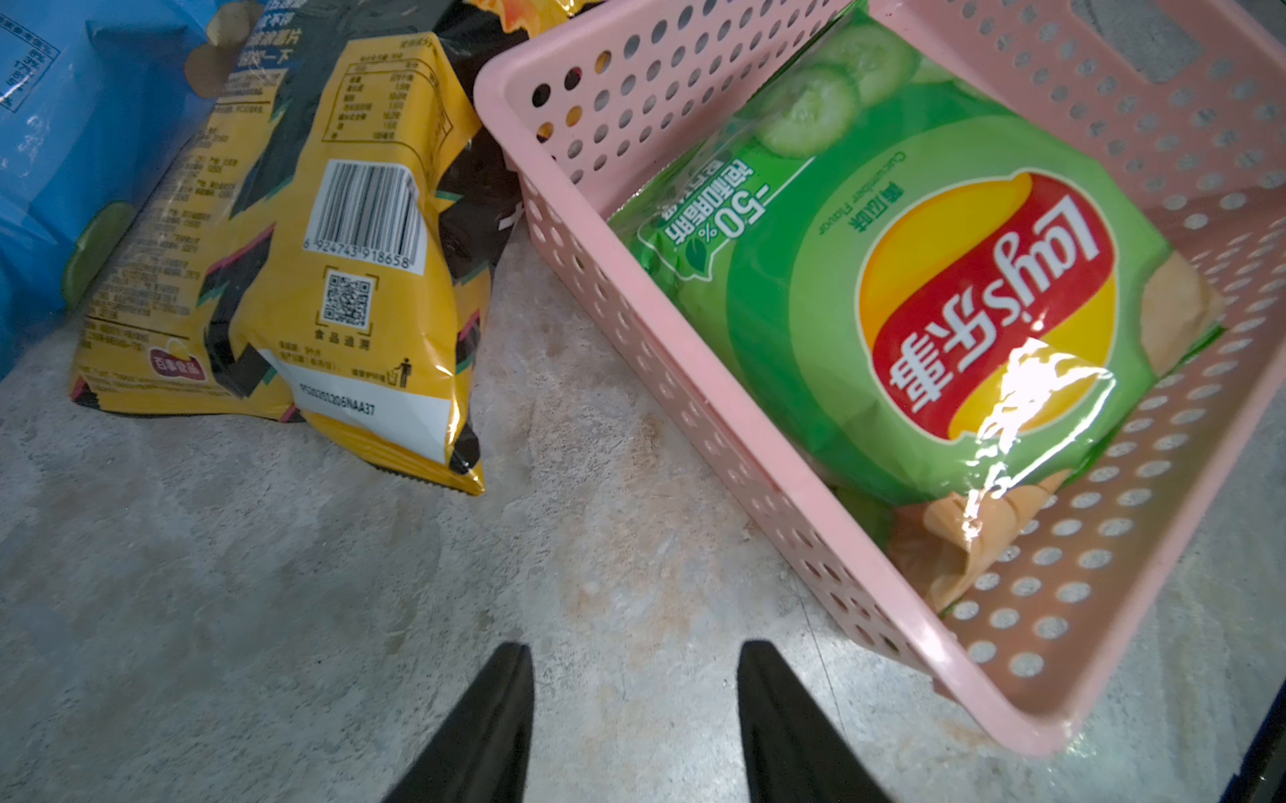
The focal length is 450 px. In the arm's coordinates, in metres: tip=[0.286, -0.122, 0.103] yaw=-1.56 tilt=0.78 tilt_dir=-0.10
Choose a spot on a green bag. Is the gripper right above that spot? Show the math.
Green bag: at (905, 312)
Where the gripper would land: (610, 612)
Offset right in the picture ≈ 0.091 m
Offset up in the picture ≈ 0.092 m
Picture right, in the arm's axes = (cos(yaw), sin(yaw)) = (cos(-1.56), sin(-1.56)) = (0.011, -1.000)
Picture up, in the arm's axes = (-sin(yaw), cos(yaw)) = (1.000, 0.011)
Move = offset right × picture right + offset up × picture up = 0.091 × (0.011, -1.000) + 0.092 × (1.000, 0.011) = (0.093, -0.090) m
Target = tip + move = (0.286, -0.122) + (0.093, -0.090) = (0.379, -0.212) m
Length of the move = √(0.093² + (-0.090)²) = 0.129 m
Lined up (within 0.02 m)? 0.129 ≥ 0.02, so no
